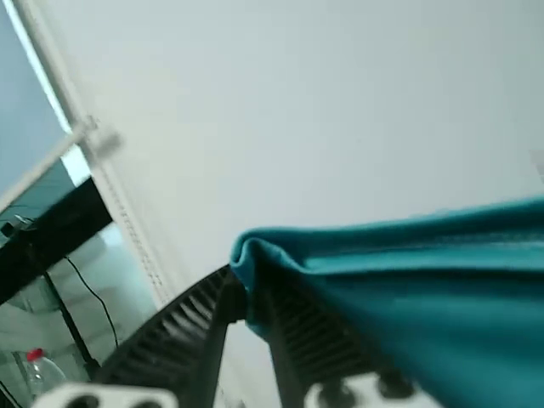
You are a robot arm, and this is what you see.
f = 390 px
Of point (171, 372) and point (156, 70), the one nearer the lens is point (171, 372).
In this image, the depth of point (184, 107) is roughly 14 inches.
Point (156, 70) and point (194, 321) sit about 13 inches from each other.
